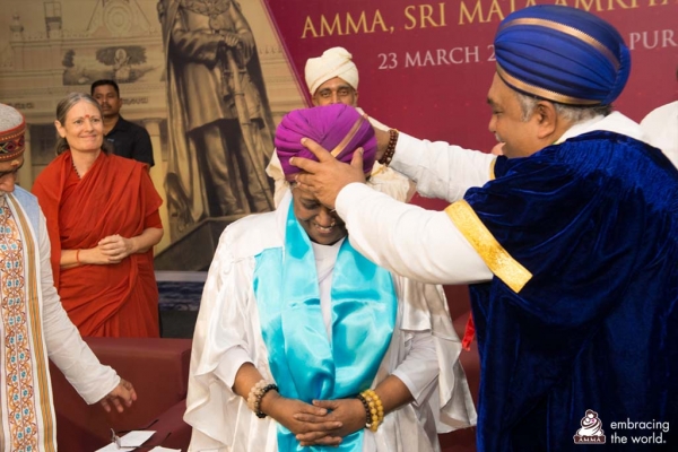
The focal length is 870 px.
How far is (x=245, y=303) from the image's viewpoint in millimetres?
2174

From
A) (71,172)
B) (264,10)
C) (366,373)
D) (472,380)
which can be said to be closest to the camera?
(366,373)

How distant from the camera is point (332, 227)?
217 centimetres

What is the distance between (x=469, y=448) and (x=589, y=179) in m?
1.89

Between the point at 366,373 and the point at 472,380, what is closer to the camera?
the point at 366,373

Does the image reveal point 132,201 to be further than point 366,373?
Yes

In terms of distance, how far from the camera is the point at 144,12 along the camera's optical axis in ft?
22.8

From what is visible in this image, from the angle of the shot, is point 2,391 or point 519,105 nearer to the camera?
point 519,105

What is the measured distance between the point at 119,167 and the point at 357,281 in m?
2.73

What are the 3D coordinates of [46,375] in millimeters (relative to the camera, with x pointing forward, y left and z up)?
(2553, 856, -439)

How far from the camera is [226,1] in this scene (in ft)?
21.7

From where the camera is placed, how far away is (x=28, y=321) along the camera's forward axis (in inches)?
97.7

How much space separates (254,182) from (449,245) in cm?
526

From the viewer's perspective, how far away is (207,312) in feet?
7.20

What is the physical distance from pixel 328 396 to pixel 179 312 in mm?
4943

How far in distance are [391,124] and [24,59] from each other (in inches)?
132

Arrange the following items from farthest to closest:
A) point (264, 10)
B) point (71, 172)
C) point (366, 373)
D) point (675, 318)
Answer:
point (264, 10), point (71, 172), point (366, 373), point (675, 318)

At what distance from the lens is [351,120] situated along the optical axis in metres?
1.99

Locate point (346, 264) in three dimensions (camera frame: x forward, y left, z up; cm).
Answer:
(216, -2, -10)

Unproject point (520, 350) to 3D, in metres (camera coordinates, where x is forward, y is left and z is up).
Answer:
(1.70, -0.35, -0.24)

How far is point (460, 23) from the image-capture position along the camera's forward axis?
5762mm

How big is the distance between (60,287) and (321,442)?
2.74m

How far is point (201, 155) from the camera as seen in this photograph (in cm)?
688
